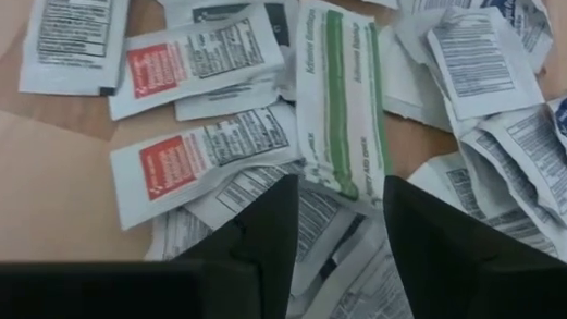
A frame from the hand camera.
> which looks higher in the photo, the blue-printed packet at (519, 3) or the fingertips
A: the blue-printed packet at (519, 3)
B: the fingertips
A
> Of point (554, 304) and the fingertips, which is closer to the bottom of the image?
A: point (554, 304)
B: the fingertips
A
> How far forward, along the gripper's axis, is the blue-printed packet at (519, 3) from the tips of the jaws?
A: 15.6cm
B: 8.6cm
B
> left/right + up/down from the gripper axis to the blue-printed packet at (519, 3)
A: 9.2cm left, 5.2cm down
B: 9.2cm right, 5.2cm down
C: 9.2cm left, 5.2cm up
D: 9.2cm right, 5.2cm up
D
